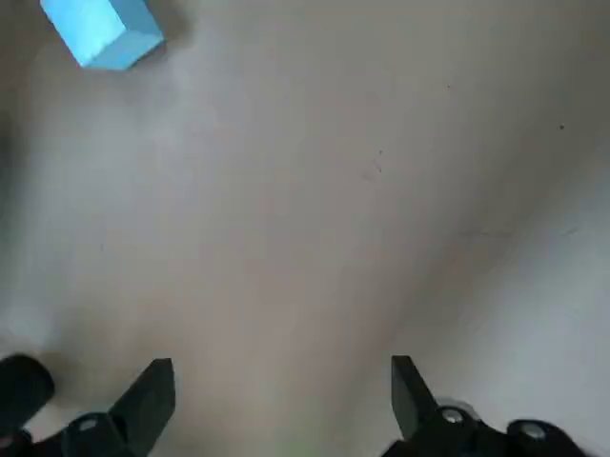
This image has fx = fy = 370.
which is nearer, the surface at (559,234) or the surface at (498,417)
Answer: the surface at (559,234)
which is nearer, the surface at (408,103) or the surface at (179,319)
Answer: the surface at (408,103)
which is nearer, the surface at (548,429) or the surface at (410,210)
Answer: the surface at (548,429)
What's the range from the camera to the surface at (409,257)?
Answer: 38.8 cm
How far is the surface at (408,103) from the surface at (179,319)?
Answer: 37.9 cm
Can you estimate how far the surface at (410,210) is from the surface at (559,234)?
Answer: 14.1 cm
